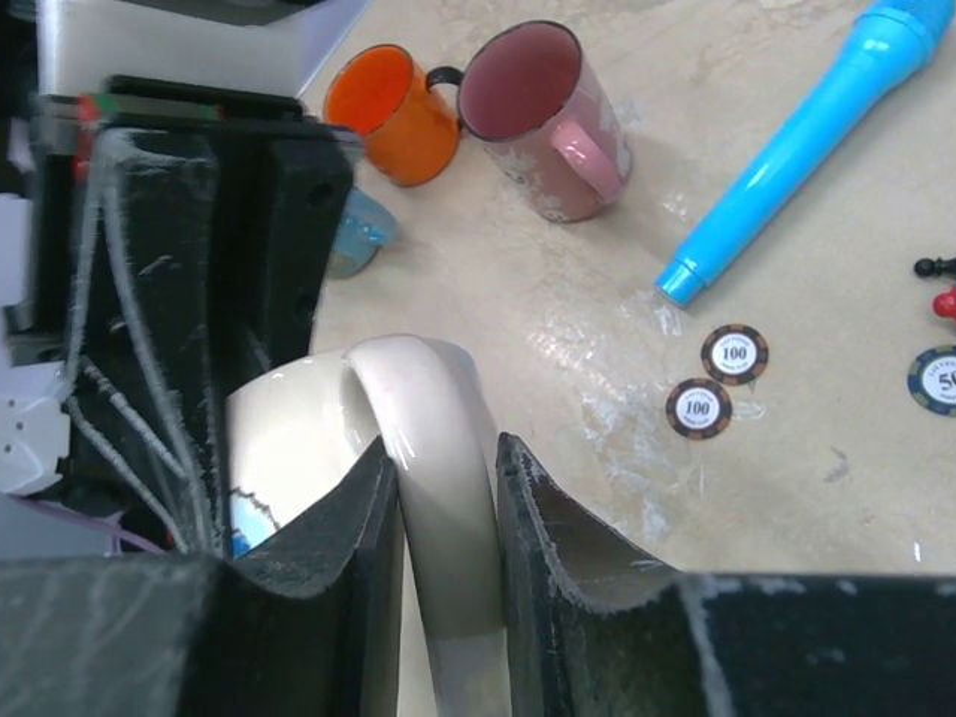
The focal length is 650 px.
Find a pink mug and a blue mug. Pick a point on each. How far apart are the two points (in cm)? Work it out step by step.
Pink mug: at (534, 105), depth ≈ 39.5 cm
Blue mug: at (366, 227), depth ≈ 54.5 cm
Gap in the image plane ≈ 13.1 cm
Depth gap = 54.5 − 39.5 = 15.0 cm
Total distance = √(gap in the image plane² + depth gap²) = √(13.1² + 15.0²) = 19.9 cm
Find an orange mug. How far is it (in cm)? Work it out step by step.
Position in the image: (384, 103)
Opposite edges: (348, 64), (453, 155)
Size in pixels = √((453 − 348)² + (155 − 64)²) = 139 px
Physical size ≈ 11.5 cm
Depth = focal length × physical size ÷ size in pixels = 650 × 11.5 ÷ 139 = 53.8 cm
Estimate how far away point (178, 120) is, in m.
0.144
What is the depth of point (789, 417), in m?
0.386
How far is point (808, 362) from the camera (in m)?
0.389
